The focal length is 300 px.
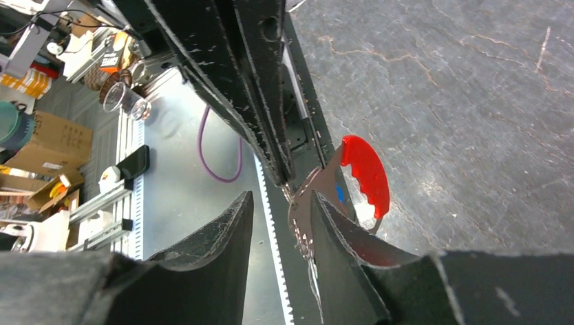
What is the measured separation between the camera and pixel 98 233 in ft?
2.42

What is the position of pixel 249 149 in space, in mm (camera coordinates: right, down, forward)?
(-76, -26, 602)

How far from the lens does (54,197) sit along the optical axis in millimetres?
2438

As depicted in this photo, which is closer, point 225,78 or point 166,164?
point 225,78

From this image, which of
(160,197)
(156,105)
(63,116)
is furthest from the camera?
(63,116)

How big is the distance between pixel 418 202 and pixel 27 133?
2.91m

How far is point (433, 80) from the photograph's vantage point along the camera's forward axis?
1.501 ft

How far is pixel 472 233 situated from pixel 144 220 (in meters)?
0.66

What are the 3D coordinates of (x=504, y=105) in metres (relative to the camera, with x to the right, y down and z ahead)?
(0.293, -0.078, 0.398)

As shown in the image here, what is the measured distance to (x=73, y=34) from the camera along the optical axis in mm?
1156

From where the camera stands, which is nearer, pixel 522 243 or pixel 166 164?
pixel 522 243

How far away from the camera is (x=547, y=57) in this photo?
1.276 ft

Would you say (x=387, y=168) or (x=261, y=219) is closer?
(x=387, y=168)

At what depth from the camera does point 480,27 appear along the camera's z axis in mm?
446

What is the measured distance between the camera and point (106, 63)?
3.216 feet

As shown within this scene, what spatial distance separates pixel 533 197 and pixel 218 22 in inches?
16.23

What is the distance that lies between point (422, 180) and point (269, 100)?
1.163 feet

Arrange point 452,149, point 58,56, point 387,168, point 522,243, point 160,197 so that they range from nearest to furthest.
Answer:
point 522,243, point 452,149, point 387,168, point 160,197, point 58,56

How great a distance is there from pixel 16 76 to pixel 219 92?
731mm

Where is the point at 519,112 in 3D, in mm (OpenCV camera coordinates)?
(304, -65, 385)

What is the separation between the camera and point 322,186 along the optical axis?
0.586 ft

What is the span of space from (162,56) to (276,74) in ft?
0.24

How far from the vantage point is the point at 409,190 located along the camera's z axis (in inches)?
16.77
